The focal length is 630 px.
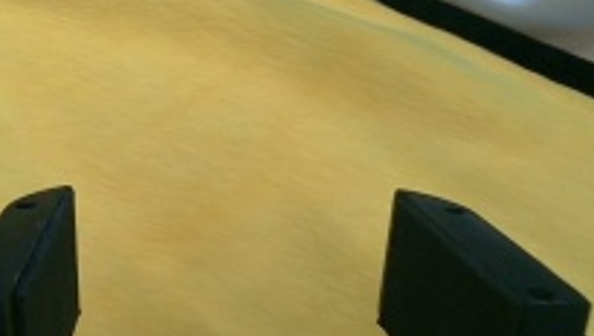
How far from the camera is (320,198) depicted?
168 mm

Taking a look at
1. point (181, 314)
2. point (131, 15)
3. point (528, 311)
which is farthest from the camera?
point (131, 15)

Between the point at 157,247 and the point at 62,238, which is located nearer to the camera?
the point at 62,238

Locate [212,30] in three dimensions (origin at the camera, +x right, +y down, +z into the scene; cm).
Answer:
(-2.7, -4.4, 20.3)

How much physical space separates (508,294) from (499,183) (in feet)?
0.35

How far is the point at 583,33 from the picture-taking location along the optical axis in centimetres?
22.2

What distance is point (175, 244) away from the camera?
15.3cm

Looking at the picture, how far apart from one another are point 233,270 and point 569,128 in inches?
4.21

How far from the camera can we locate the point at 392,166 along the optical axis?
0.18m

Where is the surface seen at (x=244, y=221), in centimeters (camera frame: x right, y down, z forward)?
(-1.4, 1.4, 16.0)

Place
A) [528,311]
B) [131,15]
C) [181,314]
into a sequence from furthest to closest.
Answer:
[131,15], [181,314], [528,311]

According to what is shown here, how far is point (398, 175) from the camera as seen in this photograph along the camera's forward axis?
17.7 centimetres

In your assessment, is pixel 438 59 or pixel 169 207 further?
pixel 438 59

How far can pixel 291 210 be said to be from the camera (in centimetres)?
16.5

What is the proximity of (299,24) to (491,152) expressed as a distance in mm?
70

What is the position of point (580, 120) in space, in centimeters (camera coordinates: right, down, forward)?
(7.9, -1.3, 19.8)

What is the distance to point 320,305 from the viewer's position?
0.15 m

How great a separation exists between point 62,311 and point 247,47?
0.418 feet

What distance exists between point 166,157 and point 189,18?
0.189 feet

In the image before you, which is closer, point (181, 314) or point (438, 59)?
point (181, 314)

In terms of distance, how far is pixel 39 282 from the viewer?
0.07 m

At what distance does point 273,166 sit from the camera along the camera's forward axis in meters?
0.17

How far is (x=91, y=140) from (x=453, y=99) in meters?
0.10
